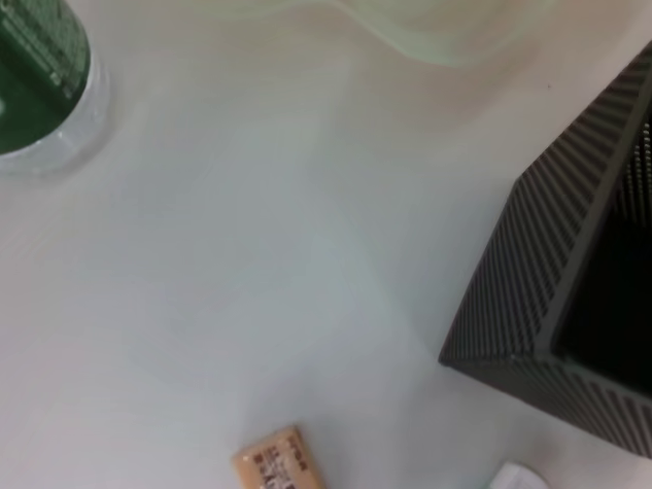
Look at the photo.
Estimate the camera's range to point <467, 268>. Use a full sentence.
In camera coordinates, point <467, 268> has a depth of 8.3 inches.
How far away from the viewer does point <448, 46> sit? Use a full sentence.
Point <448, 46> sits 9.0 inches from the camera.
What's the depth to point <72, 148>? Use a full sentence.
The range from the camera to point <72, 148> is 8.2 inches.
What depth would a depth sensor at the camera report for point <75, 34>? Use a full sentence.
The range from the camera to point <75, 34> is 7.4 inches.
I wonder if point <20, 151> is further away from the camera than point <346, 45>. (Y/N)
N
